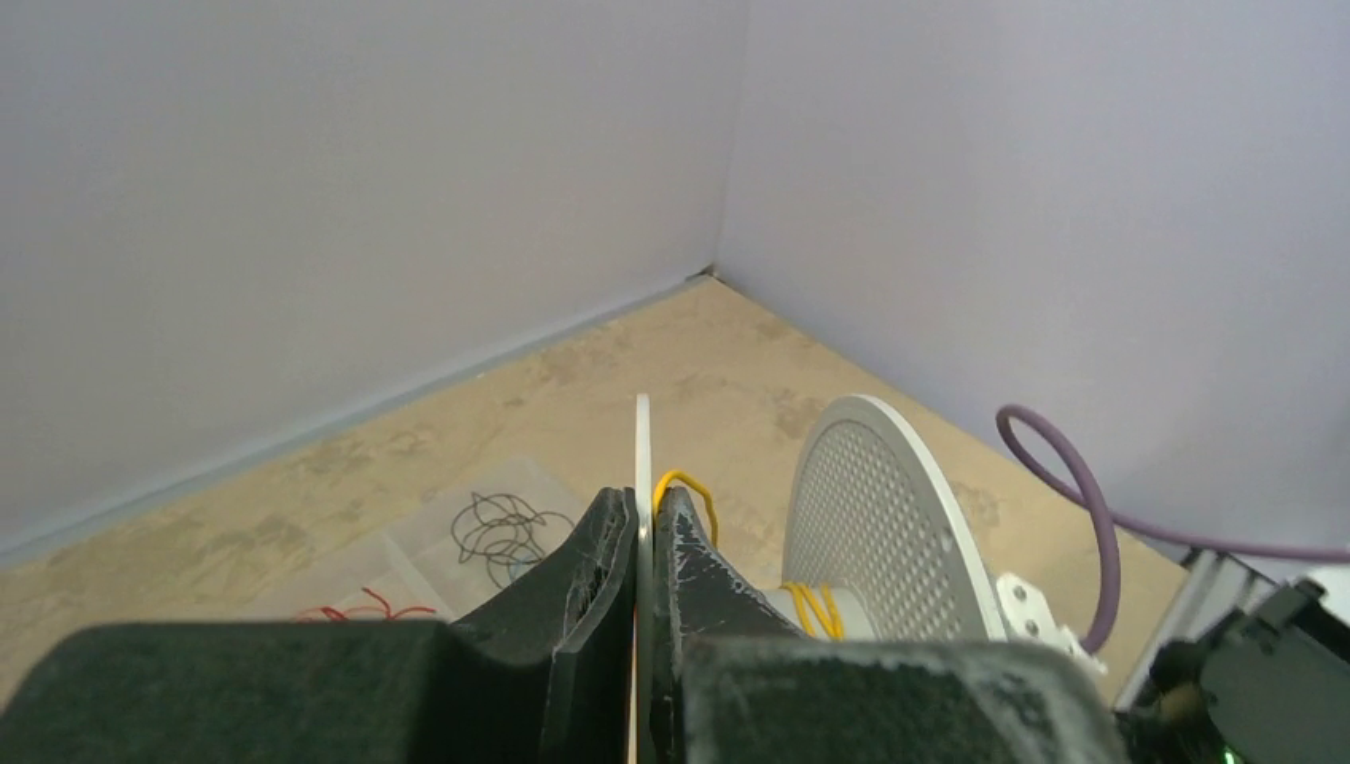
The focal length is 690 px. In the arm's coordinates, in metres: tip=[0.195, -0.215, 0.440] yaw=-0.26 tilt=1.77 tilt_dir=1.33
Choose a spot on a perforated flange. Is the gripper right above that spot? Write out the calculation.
Perforated flange: at (876, 510)
Where the gripper would land: below the picture
Error right in the picture ≈ 0.057 m
Error up in the picture ≈ 0.017 m
Picture right, in the arm's axes = (cos(yaw), sin(yaw)) = (cos(-0.26), sin(-0.26)) = (0.966, -0.257)
Picture up, in the arm's axes = (-sin(yaw), cos(yaw)) = (0.257, 0.966)
Move = error right × picture right + error up × picture up = 0.057 × (0.966, -0.257) + 0.017 × (0.257, 0.966) = (0.059, 0.002) m
Goal = tip + move = (0.195, -0.215) + (0.059, 0.002) = (0.254, -0.213) m
Length of the move = √(0.059² + 0.002²) = 0.059 m
Lined up (within 0.02 m)? 0.059 ≥ 0.02, so no
